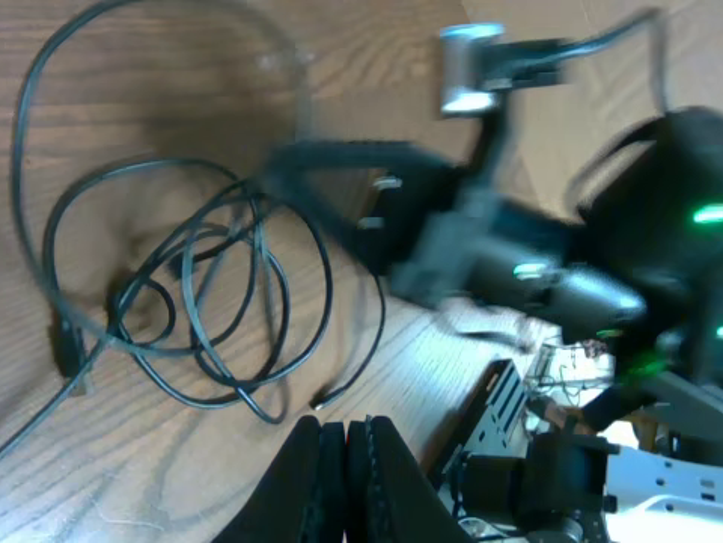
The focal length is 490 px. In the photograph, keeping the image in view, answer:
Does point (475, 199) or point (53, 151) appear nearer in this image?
point (475, 199)

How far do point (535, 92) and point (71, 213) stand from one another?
30.70 inches

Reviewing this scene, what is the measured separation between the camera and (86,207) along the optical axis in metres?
0.30

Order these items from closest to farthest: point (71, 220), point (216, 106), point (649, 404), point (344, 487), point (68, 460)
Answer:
1. point (344, 487)
2. point (649, 404)
3. point (68, 460)
4. point (71, 220)
5. point (216, 106)

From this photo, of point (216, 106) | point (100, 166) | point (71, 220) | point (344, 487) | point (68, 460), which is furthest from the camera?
point (216, 106)

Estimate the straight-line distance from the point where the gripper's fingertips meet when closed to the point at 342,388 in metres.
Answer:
0.35

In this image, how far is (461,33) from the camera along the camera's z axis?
22.4 centimetres

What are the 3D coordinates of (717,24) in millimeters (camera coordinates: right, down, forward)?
(497, -344, 690)

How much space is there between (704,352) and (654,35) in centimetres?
69.4

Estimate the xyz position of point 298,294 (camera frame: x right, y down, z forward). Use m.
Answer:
(-0.055, 0.020, 0.424)

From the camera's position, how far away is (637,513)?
0.37 meters

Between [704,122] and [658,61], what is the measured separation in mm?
672

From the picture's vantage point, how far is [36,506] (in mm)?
251

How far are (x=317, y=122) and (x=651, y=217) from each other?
355 mm

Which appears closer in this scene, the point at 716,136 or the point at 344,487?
the point at 344,487

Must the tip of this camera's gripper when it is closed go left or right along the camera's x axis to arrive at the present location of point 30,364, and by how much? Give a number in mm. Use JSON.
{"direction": "left", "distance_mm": 179}

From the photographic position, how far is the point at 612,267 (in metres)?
0.23

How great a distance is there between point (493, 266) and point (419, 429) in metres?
0.32

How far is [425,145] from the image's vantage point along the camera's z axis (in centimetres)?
64.7

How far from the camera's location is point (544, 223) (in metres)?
0.24

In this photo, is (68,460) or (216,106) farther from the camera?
(216,106)

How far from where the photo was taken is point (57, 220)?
0.29 meters

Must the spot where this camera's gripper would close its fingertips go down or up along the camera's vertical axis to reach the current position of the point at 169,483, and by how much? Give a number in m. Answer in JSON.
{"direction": "down", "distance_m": 0.101}

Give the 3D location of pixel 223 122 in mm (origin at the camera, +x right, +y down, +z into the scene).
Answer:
(-114, -123, 400)

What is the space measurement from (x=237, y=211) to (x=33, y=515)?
9.36 inches

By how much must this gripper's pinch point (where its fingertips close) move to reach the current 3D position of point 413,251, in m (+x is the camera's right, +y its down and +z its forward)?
(0.028, -0.043, 0.134)

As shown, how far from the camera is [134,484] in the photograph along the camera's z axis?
0.955 ft
